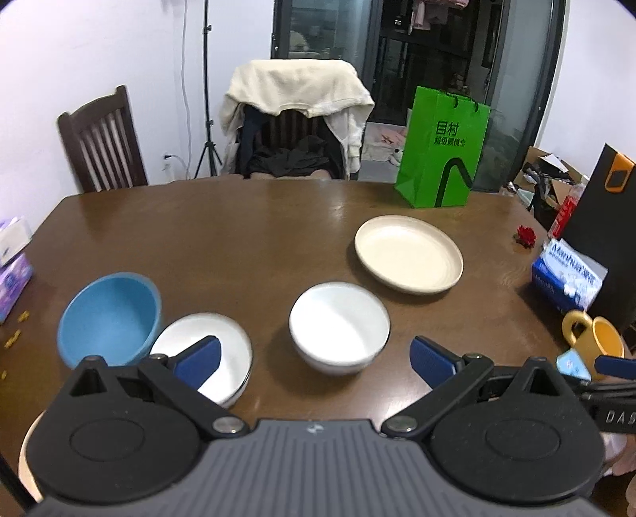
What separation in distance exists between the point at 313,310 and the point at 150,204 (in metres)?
0.476

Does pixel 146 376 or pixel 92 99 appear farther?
pixel 92 99

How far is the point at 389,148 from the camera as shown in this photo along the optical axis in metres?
2.845

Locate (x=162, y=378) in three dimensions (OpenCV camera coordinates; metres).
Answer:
(-0.046, 0.034, 0.075)

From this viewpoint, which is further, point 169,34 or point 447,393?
point 169,34

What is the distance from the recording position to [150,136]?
3.910 ft

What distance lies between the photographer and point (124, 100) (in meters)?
0.821

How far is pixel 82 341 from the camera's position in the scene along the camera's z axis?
286 millimetres

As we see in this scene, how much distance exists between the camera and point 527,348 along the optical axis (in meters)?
0.375

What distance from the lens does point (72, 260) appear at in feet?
1.423

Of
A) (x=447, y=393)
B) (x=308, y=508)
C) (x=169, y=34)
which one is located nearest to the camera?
(x=308, y=508)

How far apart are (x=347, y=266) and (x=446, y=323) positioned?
7.24 inches

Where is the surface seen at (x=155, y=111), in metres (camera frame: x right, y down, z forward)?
(-0.823, -0.780, 1.197)

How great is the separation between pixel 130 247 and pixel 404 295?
0.491m

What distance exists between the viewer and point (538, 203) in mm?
1190

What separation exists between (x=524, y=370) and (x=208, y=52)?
1777 mm

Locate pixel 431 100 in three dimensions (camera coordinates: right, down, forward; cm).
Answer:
(23.2, -33.3, 50.3)

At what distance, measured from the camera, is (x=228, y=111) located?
3.713 feet

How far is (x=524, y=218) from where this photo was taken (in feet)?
2.281

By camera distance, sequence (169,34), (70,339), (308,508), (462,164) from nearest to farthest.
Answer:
1. (308,508)
2. (70,339)
3. (462,164)
4. (169,34)

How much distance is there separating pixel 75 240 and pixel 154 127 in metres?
1.024

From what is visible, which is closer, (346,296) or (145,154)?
(346,296)

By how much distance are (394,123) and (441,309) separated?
3.716 meters
